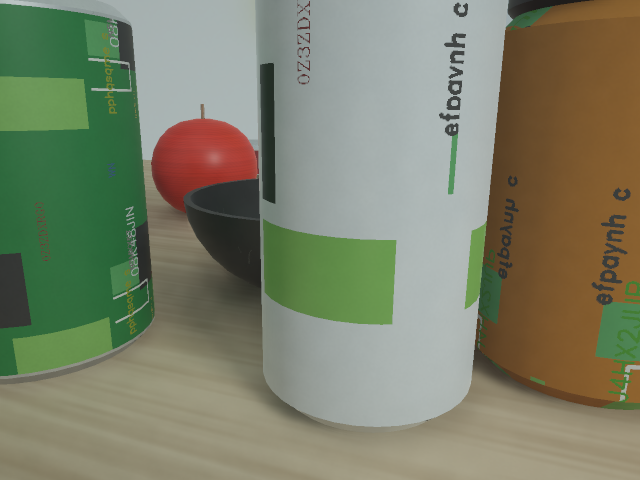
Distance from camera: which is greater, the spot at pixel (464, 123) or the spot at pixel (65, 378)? The spot at pixel (65, 378)
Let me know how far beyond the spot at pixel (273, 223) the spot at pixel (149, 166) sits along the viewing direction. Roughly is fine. 20 inches
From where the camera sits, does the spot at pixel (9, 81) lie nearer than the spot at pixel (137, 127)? Yes
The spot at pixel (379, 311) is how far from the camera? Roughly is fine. 5 inches
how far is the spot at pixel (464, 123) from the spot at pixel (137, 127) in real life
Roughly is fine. 4 inches
